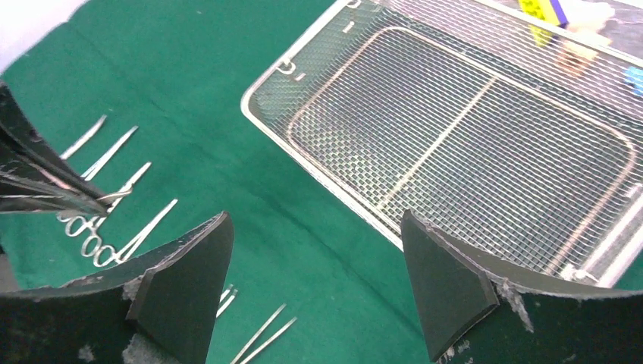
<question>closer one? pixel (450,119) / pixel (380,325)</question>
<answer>Pixel (380,325)</answer>
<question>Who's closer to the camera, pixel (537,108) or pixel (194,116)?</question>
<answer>Pixel (537,108)</answer>
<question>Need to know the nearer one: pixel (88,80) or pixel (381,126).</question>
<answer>Pixel (381,126)</answer>
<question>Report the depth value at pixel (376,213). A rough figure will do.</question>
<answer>Approx. 13 inches</answer>
